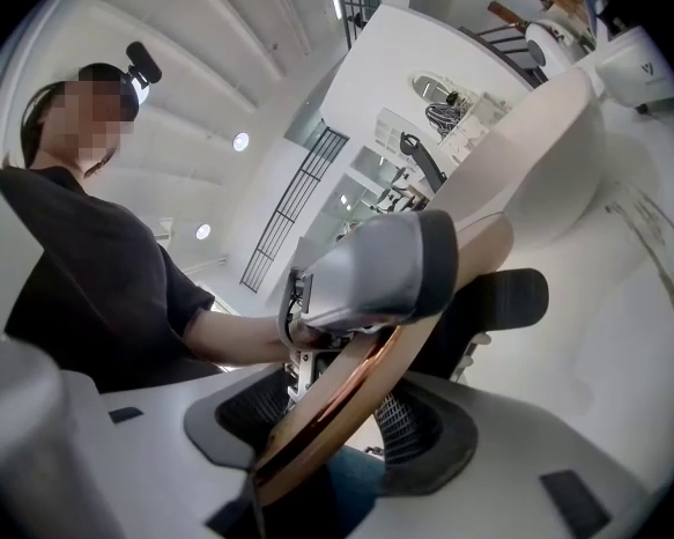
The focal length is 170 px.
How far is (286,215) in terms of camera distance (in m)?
5.32

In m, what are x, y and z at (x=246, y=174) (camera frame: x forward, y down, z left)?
(5.140, -3.288, 3.015)

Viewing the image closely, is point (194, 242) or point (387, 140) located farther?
point (194, 242)

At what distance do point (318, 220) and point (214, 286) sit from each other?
413.9 centimetres

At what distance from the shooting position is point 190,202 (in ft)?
14.78

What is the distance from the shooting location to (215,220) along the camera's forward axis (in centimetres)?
565.2

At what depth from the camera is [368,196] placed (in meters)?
6.79

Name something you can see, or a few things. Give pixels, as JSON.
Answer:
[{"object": "handle", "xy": [350, 388]}]

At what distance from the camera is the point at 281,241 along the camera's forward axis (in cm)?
554.3

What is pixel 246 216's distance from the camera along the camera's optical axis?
216.49 inches

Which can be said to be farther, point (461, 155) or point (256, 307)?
point (256, 307)

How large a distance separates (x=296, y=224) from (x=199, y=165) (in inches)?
142.90

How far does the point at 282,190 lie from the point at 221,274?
12.132 ft

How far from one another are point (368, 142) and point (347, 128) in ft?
2.17

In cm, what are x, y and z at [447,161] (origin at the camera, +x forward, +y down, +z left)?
(245.8, -184.4, -188.3)

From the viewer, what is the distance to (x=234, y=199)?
17.736ft

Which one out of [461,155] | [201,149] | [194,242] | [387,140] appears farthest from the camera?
[194,242]

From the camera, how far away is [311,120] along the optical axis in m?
4.85
